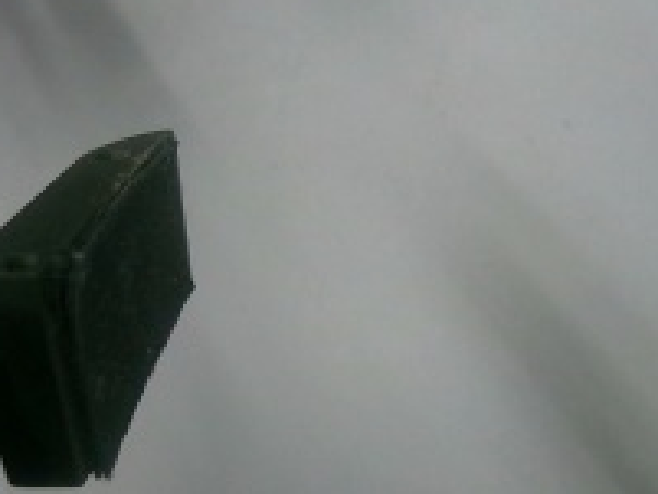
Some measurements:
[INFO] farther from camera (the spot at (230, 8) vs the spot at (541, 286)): the spot at (230, 8)
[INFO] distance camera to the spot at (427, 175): 18.0cm
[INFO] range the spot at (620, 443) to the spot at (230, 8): 17.0cm
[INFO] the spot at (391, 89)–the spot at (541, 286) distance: 7.1cm
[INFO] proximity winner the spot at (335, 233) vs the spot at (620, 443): the spot at (620, 443)
